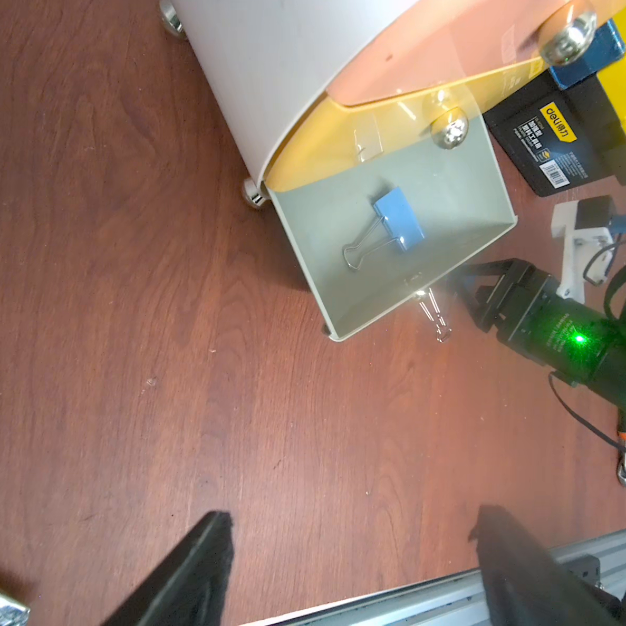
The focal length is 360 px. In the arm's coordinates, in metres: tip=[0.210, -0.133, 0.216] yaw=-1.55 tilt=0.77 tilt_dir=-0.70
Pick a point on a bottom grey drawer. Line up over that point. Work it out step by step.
Bottom grey drawer: pixel (452, 211)
Where the gripper would land: (211, 409)
Offset right in the picture ≈ 0.206 m
Offset up in the picture ≈ 0.168 m
Picture right, in the arm's axes = (cos(yaw), sin(yaw)) = (cos(-1.55), sin(-1.55)) = (0.021, -1.000)
Picture up, in the arm's axes = (-sin(yaw), cos(yaw)) = (1.000, 0.021)
Move = offset right * picture right + offset up * picture up = 0.206 * (0.021, -1.000) + 0.168 * (1.000, 0.021) = (0.172, -0.202) m
New position = tip + move = (0.210, -0.133) + (0.172, -0.202) = (0.382, -0.335) m
Length of the move = sqrt(0.172^2 + (-0.202)^2) = 0.265 m
Lined up to begin with (within 0.02 m)? 0.265 >= 0.02, so no
